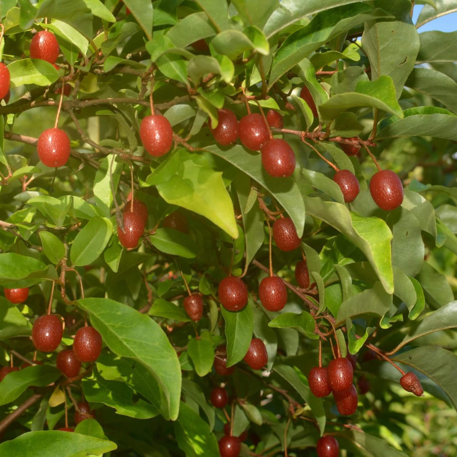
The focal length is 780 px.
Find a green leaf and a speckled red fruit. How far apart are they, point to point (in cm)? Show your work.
Green leaf: pixel (138, 343), depth ≈ 30.3 cm
Speckled red fruit: pixel (156, 135), depth ≈ 28.5 cm
Difference in the image plane ≈ 7.9 cm
Depth difference = 30.3 - 28.5 = 1.8 cm
Straight-line distance = sqrt(difference in the image plane^2 + depth difference^2) = sqrt(7.9^2 + 1.8^2) = 8.1 cm
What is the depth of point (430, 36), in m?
0.364
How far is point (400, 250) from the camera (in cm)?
36.2
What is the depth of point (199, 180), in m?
0.297
